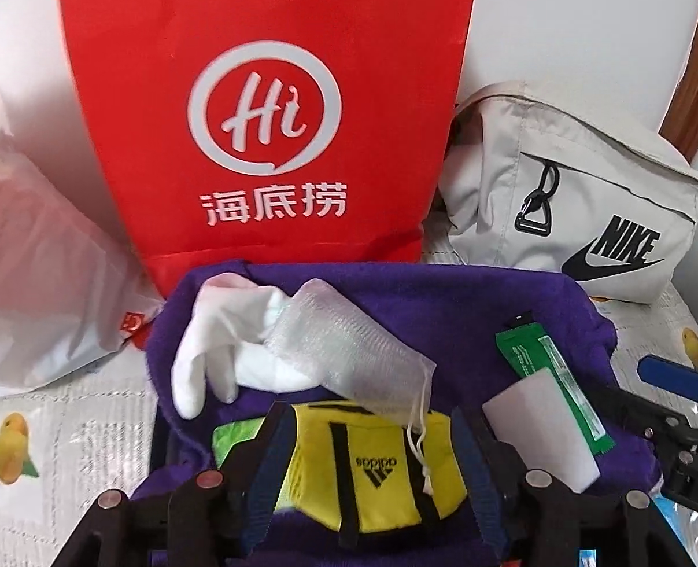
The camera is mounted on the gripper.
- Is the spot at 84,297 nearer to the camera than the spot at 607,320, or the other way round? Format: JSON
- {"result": "spot at 84,297"}
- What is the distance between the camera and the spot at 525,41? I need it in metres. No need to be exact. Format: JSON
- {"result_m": 0.28}
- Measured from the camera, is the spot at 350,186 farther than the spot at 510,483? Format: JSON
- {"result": true}
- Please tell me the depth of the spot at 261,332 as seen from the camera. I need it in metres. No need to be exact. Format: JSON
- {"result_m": 0.20}
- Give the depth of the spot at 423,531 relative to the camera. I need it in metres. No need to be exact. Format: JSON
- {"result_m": 0.15}
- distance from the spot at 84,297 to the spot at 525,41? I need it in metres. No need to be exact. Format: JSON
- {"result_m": 0.46}
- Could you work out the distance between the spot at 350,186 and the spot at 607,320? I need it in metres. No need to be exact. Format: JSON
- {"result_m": 0.23}
